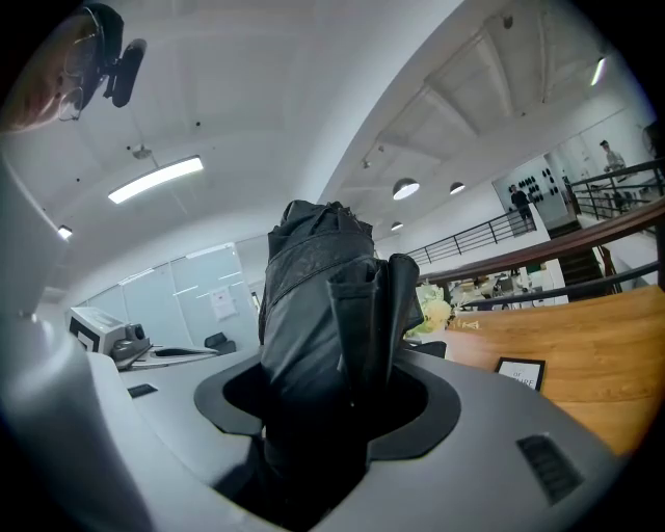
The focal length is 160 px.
With the surface at (475, 330) as zero, what's the depth of the surface at (238, 278)? I need it in meters.
1.6

What's the distance to the surface at (204, 242) from the camera position? I need it in meters.
2.0

What is the direct line distance between the surface at (190, 249) and the surface at (475, 330)? I need it in meters.
3.1

